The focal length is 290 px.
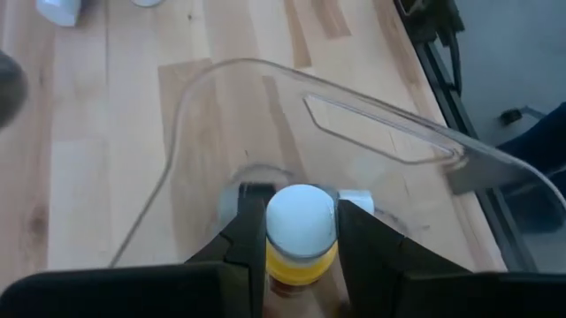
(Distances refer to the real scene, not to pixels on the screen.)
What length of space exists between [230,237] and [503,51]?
5.329ft

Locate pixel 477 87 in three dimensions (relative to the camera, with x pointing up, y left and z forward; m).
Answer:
(0.313, -0.810, 1.196)

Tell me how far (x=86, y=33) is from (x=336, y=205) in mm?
285

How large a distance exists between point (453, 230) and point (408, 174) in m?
0.052

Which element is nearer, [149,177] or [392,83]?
[149,177]

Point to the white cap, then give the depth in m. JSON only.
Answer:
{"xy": [302, 216], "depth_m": 0.101}

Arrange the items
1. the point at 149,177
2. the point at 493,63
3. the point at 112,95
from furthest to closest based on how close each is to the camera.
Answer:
the point at 493,63 → the point at 112,95 → the point at 149,177

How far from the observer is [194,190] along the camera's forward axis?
217 mm

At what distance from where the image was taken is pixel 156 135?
0.230 m

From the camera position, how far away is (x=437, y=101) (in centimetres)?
24.9

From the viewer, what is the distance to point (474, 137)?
239 millimetres

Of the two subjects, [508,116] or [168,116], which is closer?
[168,116]

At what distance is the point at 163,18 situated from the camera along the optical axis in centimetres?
26.5

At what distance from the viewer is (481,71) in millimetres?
1224

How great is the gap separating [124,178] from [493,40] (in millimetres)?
1601

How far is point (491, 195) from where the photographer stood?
0.222 metres

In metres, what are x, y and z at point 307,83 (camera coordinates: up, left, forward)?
(0.068, -0.020, 0.249)

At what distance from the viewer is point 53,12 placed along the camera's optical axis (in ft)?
0.786
